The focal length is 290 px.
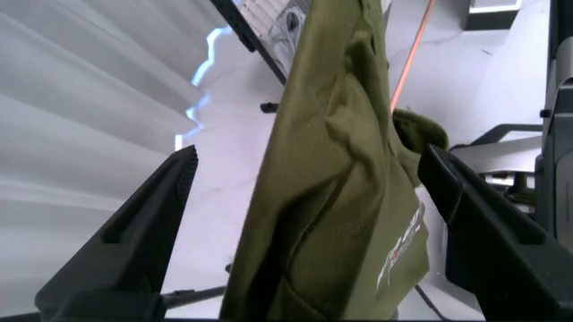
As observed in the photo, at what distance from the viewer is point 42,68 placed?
2.946 ft

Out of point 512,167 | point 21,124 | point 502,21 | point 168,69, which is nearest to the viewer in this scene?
point 512,167

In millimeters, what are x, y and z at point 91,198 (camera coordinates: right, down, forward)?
(-733, 136, 1093)

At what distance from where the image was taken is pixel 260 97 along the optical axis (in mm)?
1377

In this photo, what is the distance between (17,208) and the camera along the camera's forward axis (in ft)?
2.941

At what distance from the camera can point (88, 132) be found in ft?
3.452

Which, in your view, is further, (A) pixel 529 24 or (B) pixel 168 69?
(B) pixel 168 69

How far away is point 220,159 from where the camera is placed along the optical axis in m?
1.368

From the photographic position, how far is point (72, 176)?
1.024 meters

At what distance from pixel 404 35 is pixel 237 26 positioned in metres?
0.763

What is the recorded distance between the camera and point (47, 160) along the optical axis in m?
0.946

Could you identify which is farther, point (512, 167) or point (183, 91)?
point (183, 91)

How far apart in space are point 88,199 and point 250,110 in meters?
0.755

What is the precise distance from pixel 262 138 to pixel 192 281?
0.694 m

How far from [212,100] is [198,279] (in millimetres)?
860

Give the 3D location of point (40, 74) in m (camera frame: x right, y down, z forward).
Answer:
(-0.763, -0.275, 0.896)

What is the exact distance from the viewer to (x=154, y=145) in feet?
4.382

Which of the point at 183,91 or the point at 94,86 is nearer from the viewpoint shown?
the point at 94,86

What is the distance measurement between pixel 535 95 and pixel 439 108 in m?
0.286

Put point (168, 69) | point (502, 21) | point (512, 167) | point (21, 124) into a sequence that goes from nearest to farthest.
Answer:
point (512, 167) → point (21, 124) → point (502, 21) → point (168, 69)

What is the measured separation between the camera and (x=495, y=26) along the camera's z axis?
1.040 metres

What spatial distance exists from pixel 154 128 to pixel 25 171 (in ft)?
1.686

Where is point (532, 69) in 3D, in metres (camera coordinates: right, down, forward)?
(0.839, -0.316, 0.969)
